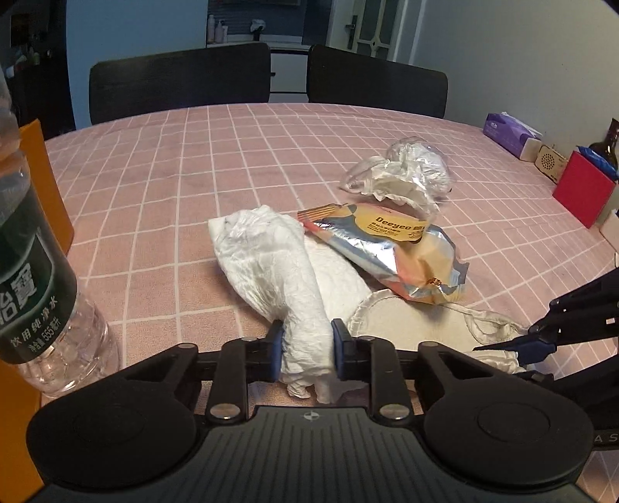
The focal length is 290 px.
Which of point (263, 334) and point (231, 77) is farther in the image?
point (231, 77)

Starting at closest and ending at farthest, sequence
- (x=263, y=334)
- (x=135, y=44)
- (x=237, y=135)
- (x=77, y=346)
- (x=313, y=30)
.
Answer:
(x=77, y=346), (x=263, y=334), (x=237, y=135), (x=135, y=44), (x=313, y=30)

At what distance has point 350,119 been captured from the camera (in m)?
0.49

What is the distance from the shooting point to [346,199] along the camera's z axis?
0.29 meters

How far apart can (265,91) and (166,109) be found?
213mm

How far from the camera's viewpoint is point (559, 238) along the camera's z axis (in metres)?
0.33

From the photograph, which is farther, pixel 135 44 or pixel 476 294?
pixel 135 44

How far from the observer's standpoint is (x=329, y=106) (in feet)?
1.78

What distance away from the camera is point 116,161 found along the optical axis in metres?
0.30

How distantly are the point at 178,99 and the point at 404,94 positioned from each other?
0.54 meters

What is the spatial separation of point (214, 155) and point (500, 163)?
0.55 meters

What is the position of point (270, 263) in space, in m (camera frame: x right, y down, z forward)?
(-0.024, 0.004, 0.157)

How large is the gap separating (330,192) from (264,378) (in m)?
0.23

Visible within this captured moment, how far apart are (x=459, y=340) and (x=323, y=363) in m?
0.11

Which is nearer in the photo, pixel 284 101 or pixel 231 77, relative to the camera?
pixel 231 77

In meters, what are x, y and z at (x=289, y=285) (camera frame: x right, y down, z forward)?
(-0.013, 0.015, 0.146)

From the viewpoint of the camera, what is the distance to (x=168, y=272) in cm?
19.1

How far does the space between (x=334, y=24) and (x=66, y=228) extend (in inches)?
74.52

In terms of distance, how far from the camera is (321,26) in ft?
4.97

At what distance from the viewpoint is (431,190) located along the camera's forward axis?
290 millimetres

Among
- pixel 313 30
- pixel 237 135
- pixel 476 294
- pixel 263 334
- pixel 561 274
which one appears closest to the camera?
pixel 263 334

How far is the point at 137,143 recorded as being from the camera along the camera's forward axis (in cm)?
34.1

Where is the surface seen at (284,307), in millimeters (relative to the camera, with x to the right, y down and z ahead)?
(-15, 26, 143)
